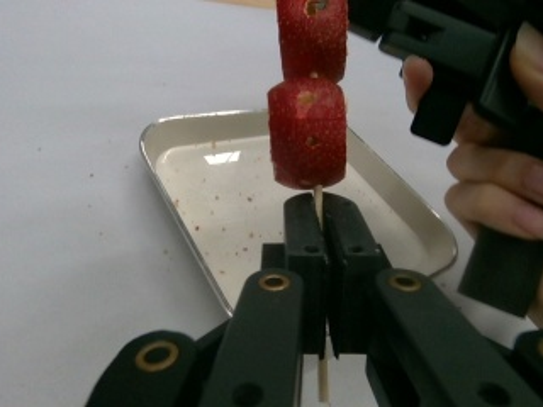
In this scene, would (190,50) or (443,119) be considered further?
(190,50)

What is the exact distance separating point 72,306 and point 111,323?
0.055ft

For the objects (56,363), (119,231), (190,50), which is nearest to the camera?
(56,363)

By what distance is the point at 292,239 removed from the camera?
8.2 cm

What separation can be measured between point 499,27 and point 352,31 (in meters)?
0.053

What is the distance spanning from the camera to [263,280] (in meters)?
0.070

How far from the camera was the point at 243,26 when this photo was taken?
0.403 metres

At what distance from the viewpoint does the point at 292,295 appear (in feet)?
0.216

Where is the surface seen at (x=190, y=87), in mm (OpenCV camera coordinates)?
(-62, -89, 283)

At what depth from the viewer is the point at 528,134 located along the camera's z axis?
135mm

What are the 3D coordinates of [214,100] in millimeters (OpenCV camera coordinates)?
(-43, -77, 279)

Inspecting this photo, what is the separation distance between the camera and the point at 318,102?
8.8 centimetres

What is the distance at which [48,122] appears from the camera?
213 mm

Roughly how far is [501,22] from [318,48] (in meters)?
0.066

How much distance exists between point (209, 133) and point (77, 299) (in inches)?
4.97

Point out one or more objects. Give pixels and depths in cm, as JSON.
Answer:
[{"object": "skewer", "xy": [319, 199], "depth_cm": 9.8}, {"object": "lowest strawberry", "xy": [307, 131], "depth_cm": 8.8}, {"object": "tray", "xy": [173, 141], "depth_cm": 22.2}]

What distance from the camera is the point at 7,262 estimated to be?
150 mm
